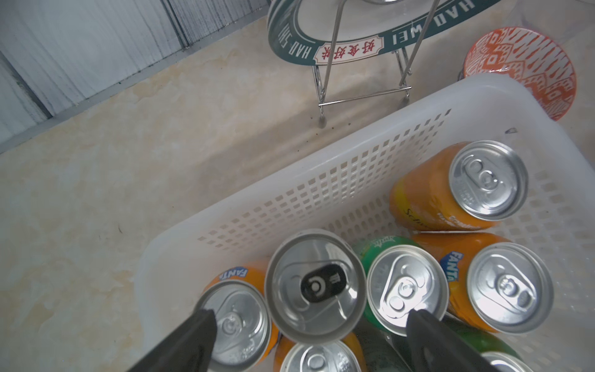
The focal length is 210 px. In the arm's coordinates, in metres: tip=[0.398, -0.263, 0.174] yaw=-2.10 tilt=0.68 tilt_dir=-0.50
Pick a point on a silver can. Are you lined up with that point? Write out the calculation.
Silver can: at (316, 286)
Spot straight below the gripper: (303, 303)
Gap right in the picture ≈ 0.006 m
Gap up in the picture ≈ 0.007 m
Picture right, in the arm's axes = (cos(yaw), sin(yaw)) = (cos(-2.10), sin(-2.10)) = (-0.505, -0.863)
Picture up, in the arm's axes = (-sin(yaw), cos(yaw)) = (0.863, -0.505)
Move = gap right × picture right + gap up × picture up = 0.006 × (-0.505, -0.863) + 0.007 × (0.863, -0.505) = (0.003, -0.009) m
Goal = tip + move = (0.398, -0.263) + (0.003, -0.009) = (0.401, -0.272) m
Distance to move = √(0.003² + (-0.009)²) = 0.009 m
Lined up (within 0.02 m)? 0.009 < 0.02, so yes
